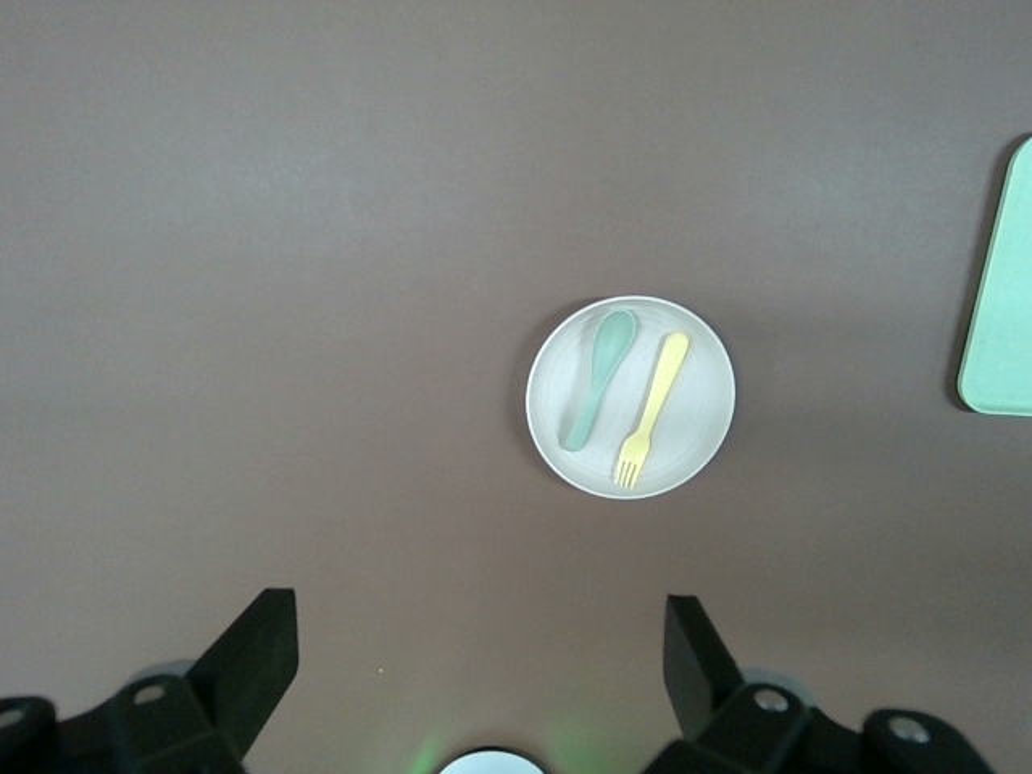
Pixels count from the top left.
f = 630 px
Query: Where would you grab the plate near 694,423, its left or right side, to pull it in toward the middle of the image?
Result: left
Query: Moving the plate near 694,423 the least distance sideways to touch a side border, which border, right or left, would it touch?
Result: right
